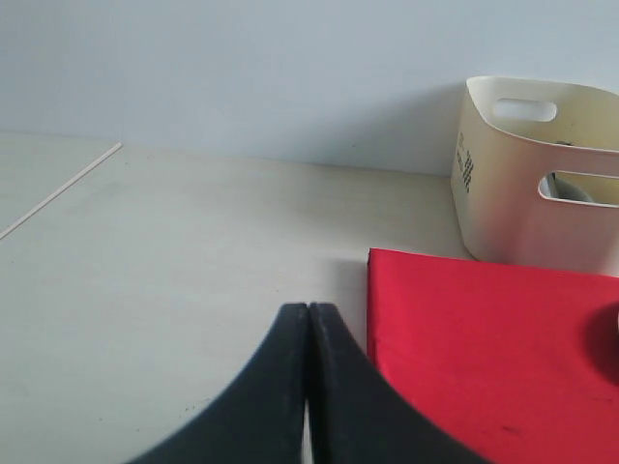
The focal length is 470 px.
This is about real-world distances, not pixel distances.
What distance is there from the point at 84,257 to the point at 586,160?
45.8cm

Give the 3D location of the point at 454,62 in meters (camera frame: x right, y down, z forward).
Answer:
(0.179, -0.182, 0.588)

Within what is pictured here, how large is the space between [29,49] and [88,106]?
0.330ft

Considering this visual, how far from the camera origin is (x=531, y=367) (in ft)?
1.145

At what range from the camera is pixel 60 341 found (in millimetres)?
368

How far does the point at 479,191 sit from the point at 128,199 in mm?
393

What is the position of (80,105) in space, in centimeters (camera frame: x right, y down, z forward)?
(-32.5, -15.0, 68.6)

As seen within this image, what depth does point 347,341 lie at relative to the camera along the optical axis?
0.311 feet

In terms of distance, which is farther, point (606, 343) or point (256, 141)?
point (256, 141)

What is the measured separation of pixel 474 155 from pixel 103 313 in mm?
381

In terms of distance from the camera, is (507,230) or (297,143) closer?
(507,230)

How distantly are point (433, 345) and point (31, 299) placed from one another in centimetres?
33.5

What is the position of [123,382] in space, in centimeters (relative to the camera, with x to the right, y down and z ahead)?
(-13.0, 12.1, 33.7)

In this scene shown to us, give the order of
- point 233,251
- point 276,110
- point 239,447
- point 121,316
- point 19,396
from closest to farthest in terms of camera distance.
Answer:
point 239,447 < point 19,396 < point 121,316 < point 233,251 < point 276,110

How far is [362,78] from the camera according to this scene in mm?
612

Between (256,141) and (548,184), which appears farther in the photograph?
(256,141)

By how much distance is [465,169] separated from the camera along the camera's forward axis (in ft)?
1.720

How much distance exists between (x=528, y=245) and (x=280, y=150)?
35.6cm

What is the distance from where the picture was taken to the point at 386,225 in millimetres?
542

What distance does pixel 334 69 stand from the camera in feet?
2.004

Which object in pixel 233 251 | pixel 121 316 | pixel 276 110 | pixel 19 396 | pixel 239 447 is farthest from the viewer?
pixel 276 110

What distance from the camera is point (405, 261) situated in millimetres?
443

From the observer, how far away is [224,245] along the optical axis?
0.492m
